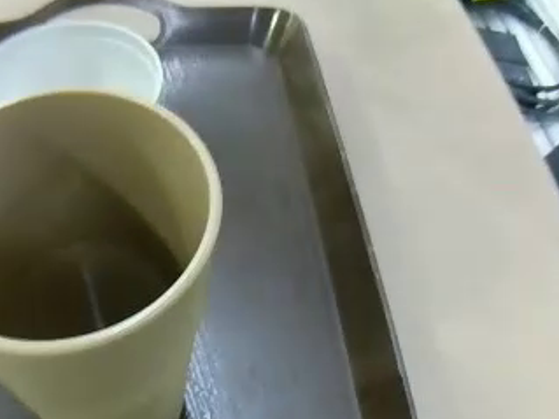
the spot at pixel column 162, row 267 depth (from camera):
24.8 cm.
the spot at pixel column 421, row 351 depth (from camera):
33.2 cm.
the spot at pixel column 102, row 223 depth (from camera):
23.5 cm.
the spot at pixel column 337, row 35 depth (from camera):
48.5 cm.
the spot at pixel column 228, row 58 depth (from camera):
44.6 cm.
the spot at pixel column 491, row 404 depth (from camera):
31.8 cm.
